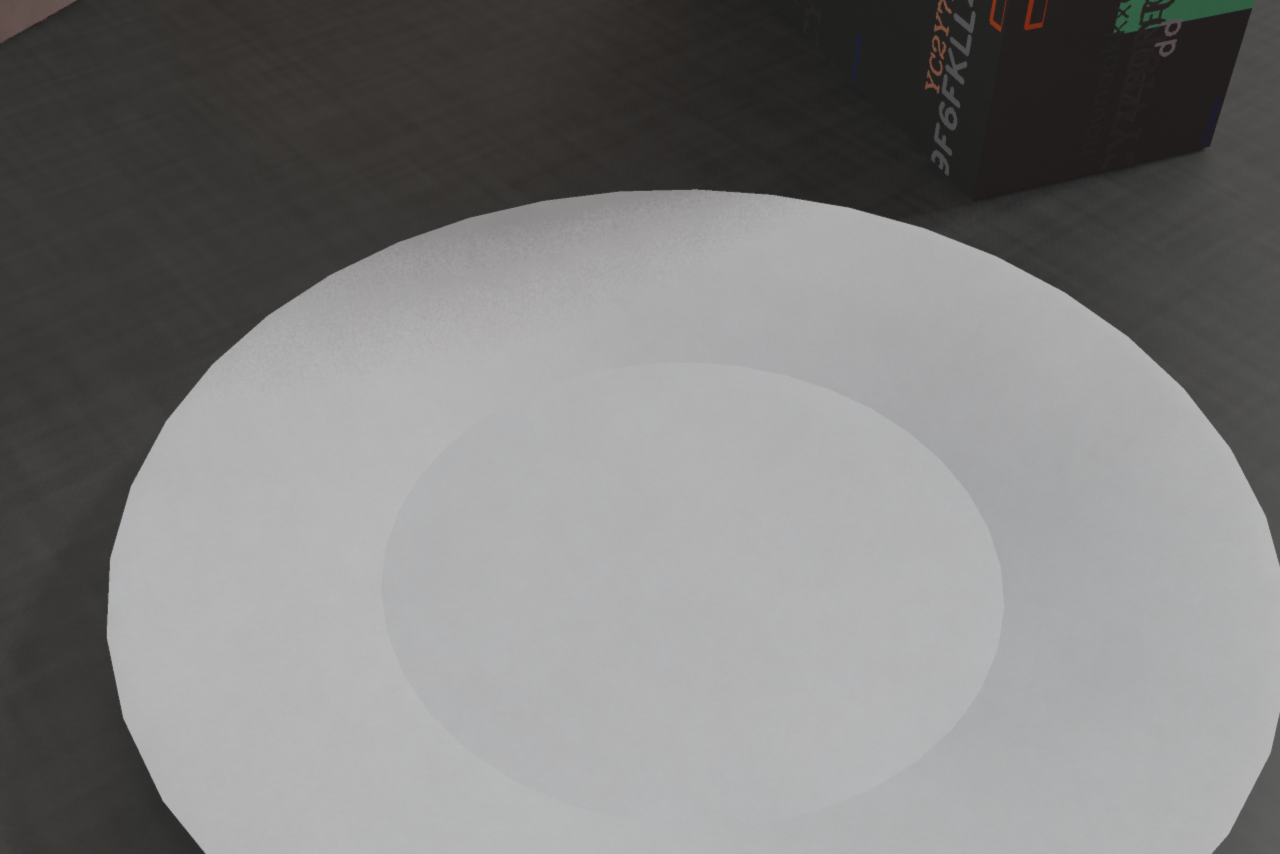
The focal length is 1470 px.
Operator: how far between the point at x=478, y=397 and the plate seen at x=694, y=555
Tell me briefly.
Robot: Best guess: 4.9cm.
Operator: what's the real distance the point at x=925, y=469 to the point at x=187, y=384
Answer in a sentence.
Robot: The distance is about 12.7cm.
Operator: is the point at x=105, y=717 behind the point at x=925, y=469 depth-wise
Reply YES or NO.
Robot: NO.
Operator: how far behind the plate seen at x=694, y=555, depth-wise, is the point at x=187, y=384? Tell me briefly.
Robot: 3.5cm.
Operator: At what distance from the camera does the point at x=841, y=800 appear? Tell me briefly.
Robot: Close to 18.9cm.
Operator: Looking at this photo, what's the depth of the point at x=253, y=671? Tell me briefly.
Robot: Roughly 19.4cm from the viewpoint.
